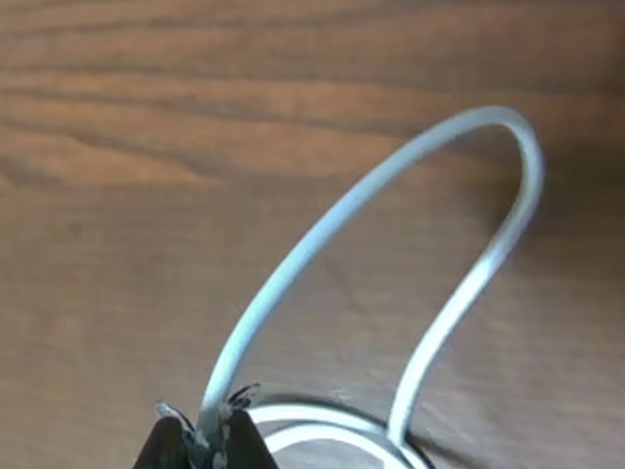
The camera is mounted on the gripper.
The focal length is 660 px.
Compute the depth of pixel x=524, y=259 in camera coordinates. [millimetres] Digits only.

188

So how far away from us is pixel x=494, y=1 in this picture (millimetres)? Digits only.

198

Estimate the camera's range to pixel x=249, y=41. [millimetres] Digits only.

222

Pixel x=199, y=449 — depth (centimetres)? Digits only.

8.7

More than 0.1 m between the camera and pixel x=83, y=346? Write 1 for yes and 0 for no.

1

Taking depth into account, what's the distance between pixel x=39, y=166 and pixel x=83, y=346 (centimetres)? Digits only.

7.4

